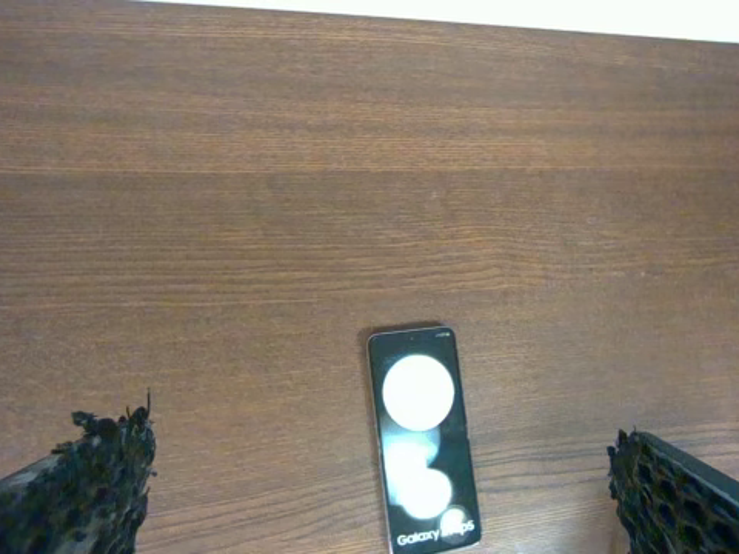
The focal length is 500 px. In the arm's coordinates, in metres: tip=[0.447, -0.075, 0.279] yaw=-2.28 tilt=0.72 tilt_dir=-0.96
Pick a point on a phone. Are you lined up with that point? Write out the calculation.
Phone: at (419, 410)
Spot straight below the gripper: (305, 410)
Error right in the image ~ 0.086 m
Error up in the image ~ 0.001 m
Image right, in the arm's axes = (cos(yaw), sin(yaw)) = (cos(-2.28), sin(-2.28)) = (-0.651, -0.759)
Image up, in the arm's axes = (-sin(yaw), cos(yaw)) = (0.759, -0.651)
Move = error right * image right + error up * image up = 0.086 * (-0.651, -0.759) + 0.001 * (0.759, -0.651) = (-0.055, -0.066) m
Target = tip + move = (0.447, -0.075) + (-0.055, -0.066) = (0.392, -0.141) m
Distance to move = sqrt((-0.055)**2 + (-0.066)**2) = 0.086 m
Lined up (within 0.02 m)? 0.086 >= 0.02, so no
